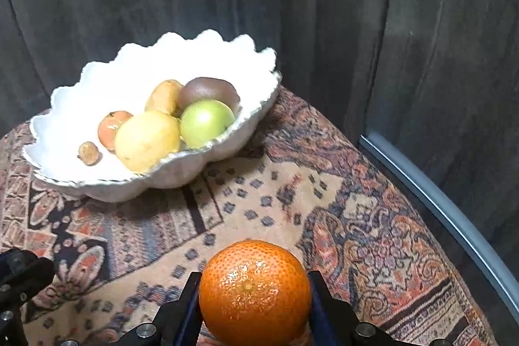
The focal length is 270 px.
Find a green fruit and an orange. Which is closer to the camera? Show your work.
Green fruit: pixel (205, 118), depth ≈ 21.3 cm
Orange: pixel (254, 288), depth ≈ 9.0 cm
Comparison: 9.0 < 21.3
Closer: orange
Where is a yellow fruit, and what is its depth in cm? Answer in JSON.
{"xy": [148, 136], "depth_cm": 20.9}
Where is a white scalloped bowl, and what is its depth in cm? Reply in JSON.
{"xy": [123, 82], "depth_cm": 32.0}
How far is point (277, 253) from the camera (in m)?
0.10
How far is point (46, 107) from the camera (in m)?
0.42
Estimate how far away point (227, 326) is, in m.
0.09
